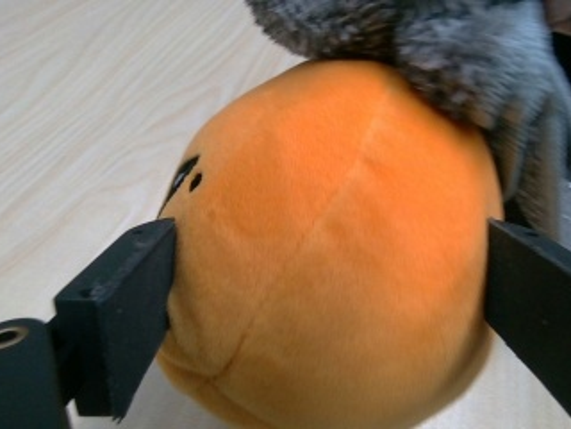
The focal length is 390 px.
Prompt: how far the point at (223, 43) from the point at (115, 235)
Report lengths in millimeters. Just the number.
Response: 209

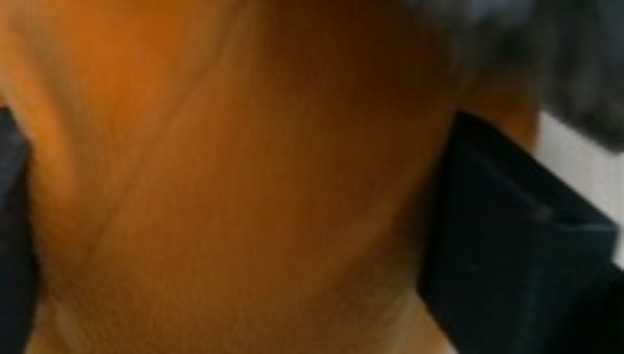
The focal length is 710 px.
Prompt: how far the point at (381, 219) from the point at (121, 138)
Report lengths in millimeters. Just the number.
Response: 33

